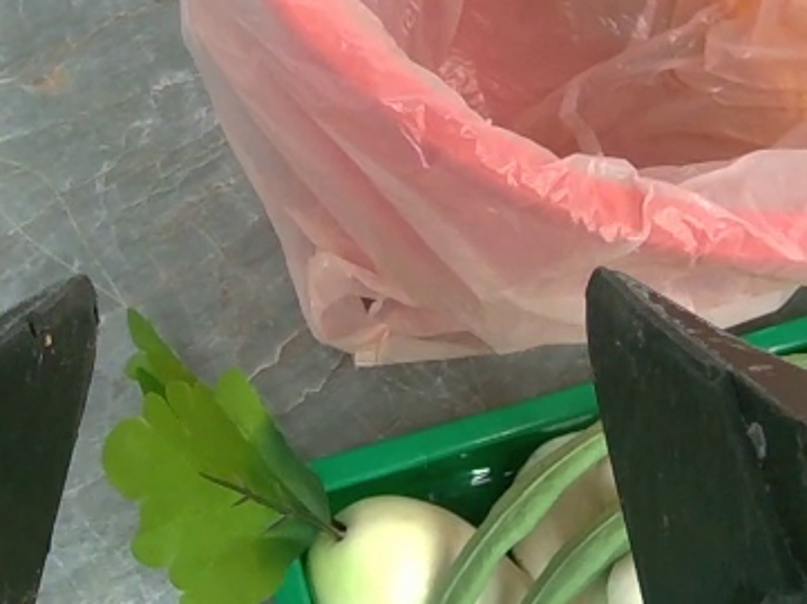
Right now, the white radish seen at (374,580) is 6.5 in from the gripper tips.
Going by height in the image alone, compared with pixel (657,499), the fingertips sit higher.
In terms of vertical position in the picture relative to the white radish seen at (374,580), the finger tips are further up.
